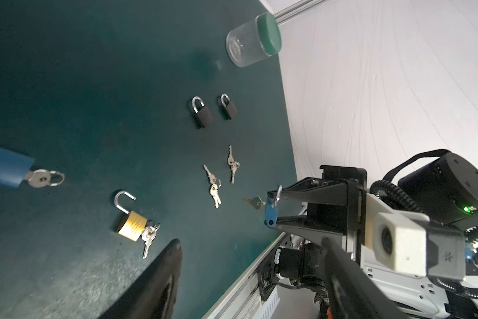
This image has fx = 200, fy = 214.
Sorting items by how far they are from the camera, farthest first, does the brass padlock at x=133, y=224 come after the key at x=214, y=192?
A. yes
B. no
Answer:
A. yes
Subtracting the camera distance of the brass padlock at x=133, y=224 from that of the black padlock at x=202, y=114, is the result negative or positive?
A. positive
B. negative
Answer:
A. positive
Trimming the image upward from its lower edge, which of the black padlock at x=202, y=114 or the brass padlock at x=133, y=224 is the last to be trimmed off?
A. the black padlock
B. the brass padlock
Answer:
A. the black padlock
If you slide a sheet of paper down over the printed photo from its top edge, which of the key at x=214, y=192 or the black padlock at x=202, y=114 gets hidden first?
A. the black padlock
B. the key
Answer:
A. the black padlock
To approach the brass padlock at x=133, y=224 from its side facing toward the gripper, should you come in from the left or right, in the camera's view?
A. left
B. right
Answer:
B. right
